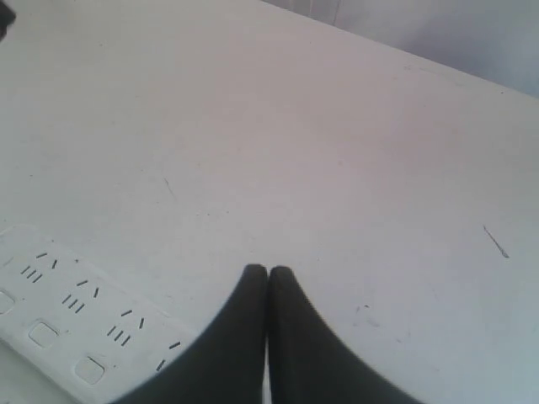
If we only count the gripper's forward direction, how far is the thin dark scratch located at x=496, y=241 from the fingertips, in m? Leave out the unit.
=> 0.210
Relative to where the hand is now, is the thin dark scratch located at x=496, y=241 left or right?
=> right
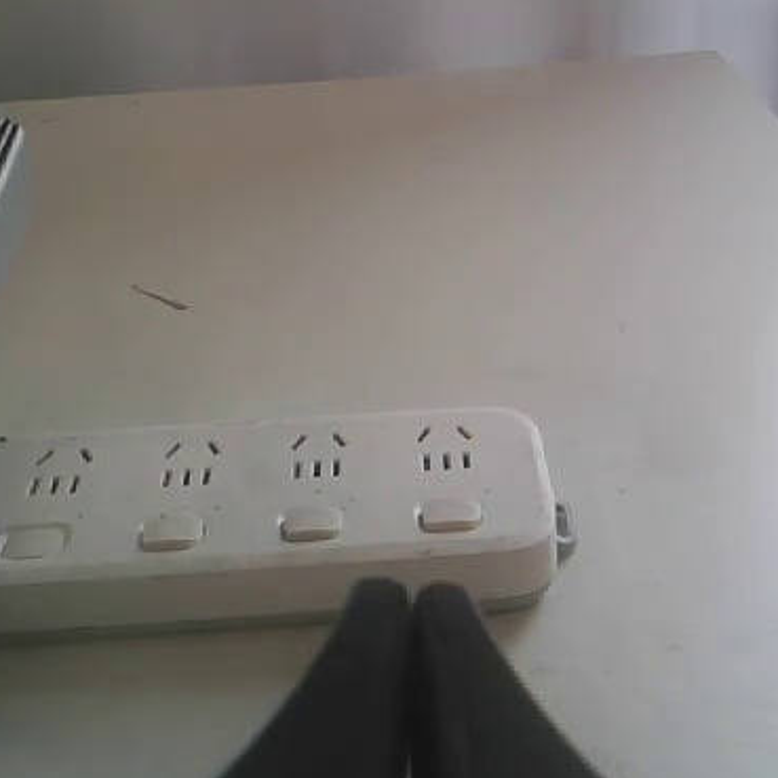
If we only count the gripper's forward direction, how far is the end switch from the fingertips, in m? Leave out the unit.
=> 0.155
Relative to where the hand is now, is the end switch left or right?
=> right
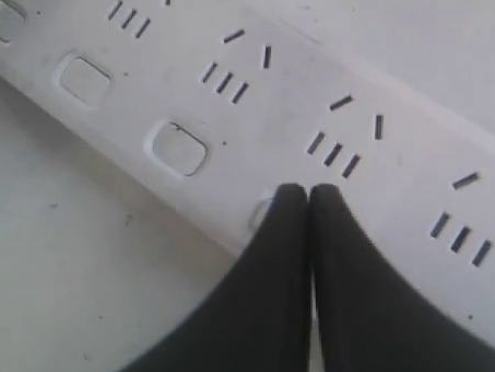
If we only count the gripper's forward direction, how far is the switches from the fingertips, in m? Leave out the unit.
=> 0.049
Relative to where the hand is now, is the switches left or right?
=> left
